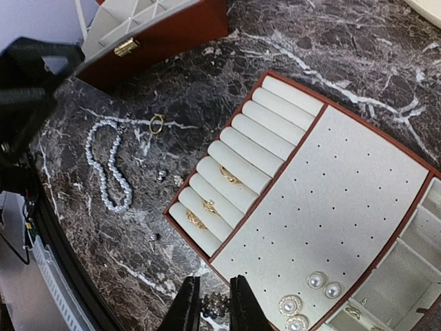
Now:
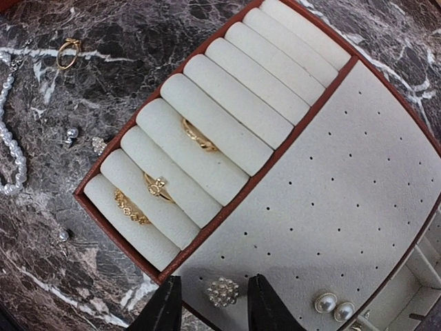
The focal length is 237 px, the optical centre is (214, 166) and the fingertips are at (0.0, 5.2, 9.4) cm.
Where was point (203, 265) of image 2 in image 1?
[233, 250]
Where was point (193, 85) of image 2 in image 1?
[225, 146]
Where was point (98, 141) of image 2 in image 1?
[177, 177]
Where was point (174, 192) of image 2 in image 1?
[218, 208]
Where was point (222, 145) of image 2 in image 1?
[241, 178]
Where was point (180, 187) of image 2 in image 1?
[221, 205]
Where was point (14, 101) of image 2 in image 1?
[122, 153]
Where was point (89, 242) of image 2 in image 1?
[169, 241]
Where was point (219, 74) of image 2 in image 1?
[239, 137]
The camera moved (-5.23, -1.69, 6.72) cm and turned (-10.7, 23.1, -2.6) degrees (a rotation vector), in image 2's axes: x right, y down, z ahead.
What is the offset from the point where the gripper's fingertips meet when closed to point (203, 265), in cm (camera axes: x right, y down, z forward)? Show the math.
Same point in image 1: (233, 250)
Lens distortion: small
Without the rotation = (233, 250) rotated by (10.7, -23.1, 2.6) degrees = (133, 204)
Disparity in x = 133 - 203 = -70 px
Pixels from centre = 133 - 214 = -81 px
Depth = (focal length × move right - pixels from centre × move ahead) / disparity = (237 × (-5.23) - (-81) × 6.72) / (-70) = (-1239.51 - (-544.32)) / (-70) = -695.19 / (-70) = 9.9 cm
Right of the camera ≈ -0.5 cm
Down from the camera ≈ 4.5 cm
From the fingertips = (right, down, depth) - fingertips = (-0.5, 4.5, 9.9) - (0.0, 5.2, 9.4) = (-0.5, -0.7, 0.5) cm
Would the fingertips close on that exact spot? maybe
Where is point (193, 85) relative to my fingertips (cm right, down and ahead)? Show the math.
Same point in image 1: (225, 146)
Lens distortion: small
Without the rotation = (225, 146) rotated by (10.7, -23.1, 2.6) degrees = (126, 95)
Disparity in x = 126 - 193 = -67 px
Pixels from centre = 126 - 214 = -88 px
Depth = (focal length × move right - pixels from centre × move ahead) / disparity = (237 × (-5.23) - (-88) × 6.72) / (-67) = (-1239.51 - (-591.36)) / (-67) = -648.15 / (-67) = 9.7 cm
Right of the camera = (x - centre x) × depth / focal length = (193 - 214) × 9.7 / 237 = -0.9 cm
Down from the camera = (y - centre y) × depth / focal length = (85 - 166) × 9.7 / 237 = -3.3 cm
From the fingertips = (right, down, depth) - fingertips = (-0.9, -3.3, 9.7) - (0.0, 5.2, 9.4) = (-0.9, -8.5, 0.3) cm
Would the fingertips close on that exact spot? no
